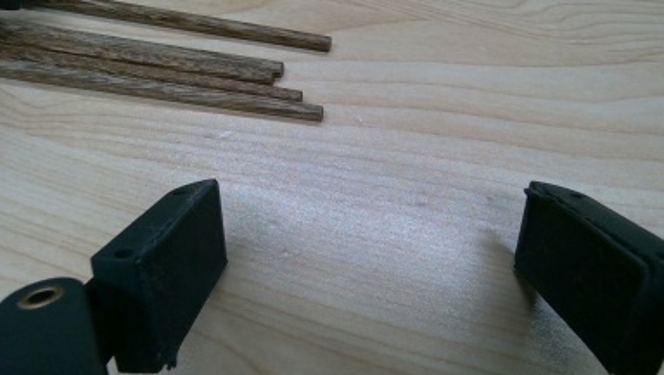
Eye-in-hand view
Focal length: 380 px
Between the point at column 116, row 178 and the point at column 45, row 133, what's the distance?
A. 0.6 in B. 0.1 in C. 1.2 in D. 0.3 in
C
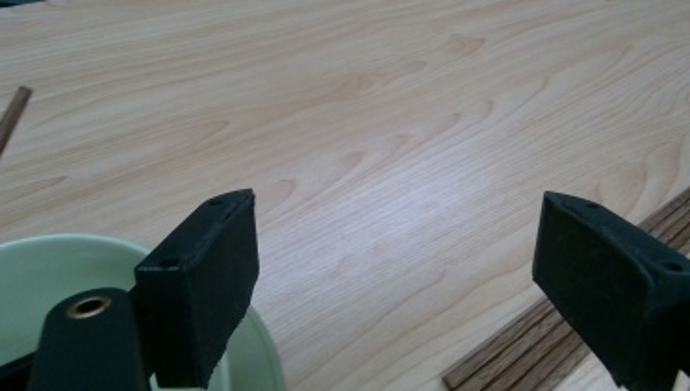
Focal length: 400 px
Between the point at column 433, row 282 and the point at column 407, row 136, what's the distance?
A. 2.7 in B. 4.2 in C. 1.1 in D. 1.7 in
B
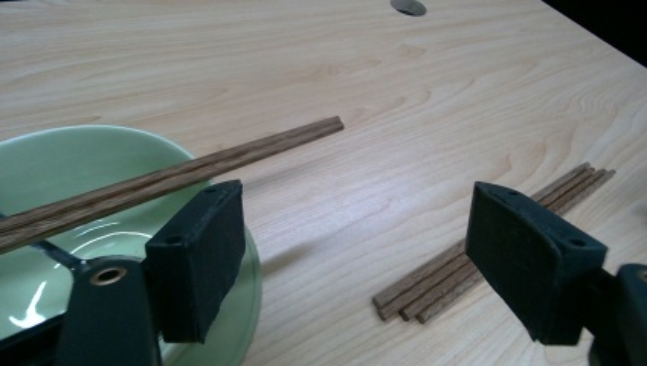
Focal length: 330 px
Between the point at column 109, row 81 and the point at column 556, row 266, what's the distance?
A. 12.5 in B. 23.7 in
A
